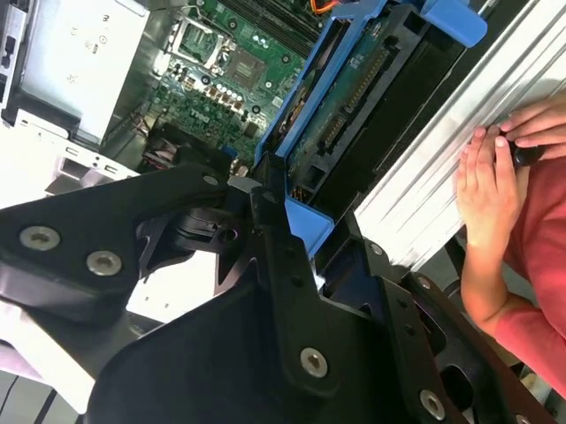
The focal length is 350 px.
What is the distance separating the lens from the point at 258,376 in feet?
0.212

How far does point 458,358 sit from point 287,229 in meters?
0.059

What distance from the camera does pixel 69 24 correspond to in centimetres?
28.7

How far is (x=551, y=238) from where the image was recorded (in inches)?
24.88

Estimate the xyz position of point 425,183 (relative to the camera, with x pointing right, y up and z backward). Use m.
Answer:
(0.234, 0.044, -0.568)

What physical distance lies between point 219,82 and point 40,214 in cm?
41.6

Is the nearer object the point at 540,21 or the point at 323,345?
the point at 323,345

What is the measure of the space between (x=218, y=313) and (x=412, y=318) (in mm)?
49

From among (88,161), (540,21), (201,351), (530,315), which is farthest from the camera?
(530,315)

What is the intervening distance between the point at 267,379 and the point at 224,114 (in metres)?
0.447

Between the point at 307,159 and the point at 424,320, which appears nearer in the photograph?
the point at 424,320

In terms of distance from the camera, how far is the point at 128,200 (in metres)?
0.085

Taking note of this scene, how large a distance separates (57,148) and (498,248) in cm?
64.1

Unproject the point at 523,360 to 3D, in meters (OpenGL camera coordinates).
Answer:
(0.451, -0.280, -0.645)

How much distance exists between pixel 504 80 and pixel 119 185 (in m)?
0.561

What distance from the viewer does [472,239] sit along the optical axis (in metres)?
0.596

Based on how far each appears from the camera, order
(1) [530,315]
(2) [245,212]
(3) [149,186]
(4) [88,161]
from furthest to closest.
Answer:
(1) [530,315] > (4) [88,161] > (2) [245,212] > (3) [149,186]

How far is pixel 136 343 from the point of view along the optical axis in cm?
6.1

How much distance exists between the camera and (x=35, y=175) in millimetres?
527

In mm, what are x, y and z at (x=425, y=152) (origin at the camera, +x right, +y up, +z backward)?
(223, 89, -539)

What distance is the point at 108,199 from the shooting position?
8.2cm

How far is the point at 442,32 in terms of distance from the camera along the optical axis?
0.340ft
